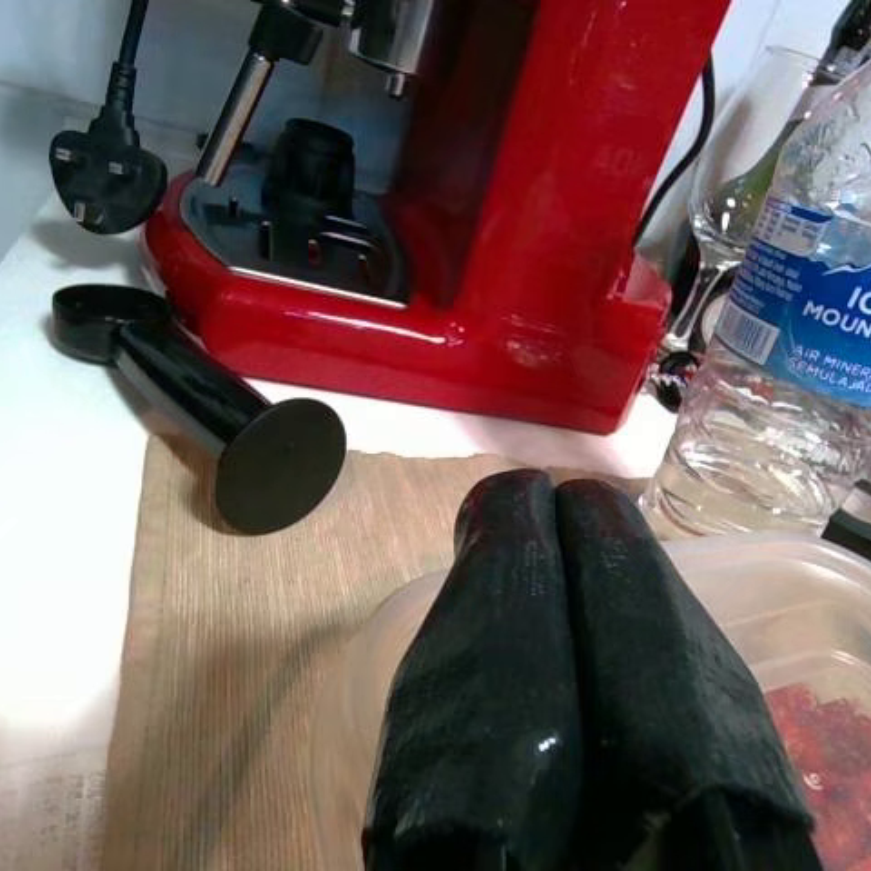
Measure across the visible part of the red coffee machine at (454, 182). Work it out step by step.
True span ≈ 17.9 cm
Opposite edges: (210, 142), (640, 213)
Span in pixels = √((640 - 210)² + (213 - 142)²) = 436 px
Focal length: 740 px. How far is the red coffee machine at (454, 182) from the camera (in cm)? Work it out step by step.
Depth = focal length × true span / span in pixels = 740 × 17.9 / 436 = 30.4 cm
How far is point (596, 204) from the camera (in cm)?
31.7
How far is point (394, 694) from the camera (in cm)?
6.4
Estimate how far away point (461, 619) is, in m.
0.066
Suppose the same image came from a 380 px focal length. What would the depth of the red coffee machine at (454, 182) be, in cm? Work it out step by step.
Depth = focal length × true span / span in pixels = 380 × 17.9 / 436 = 15.6 cm
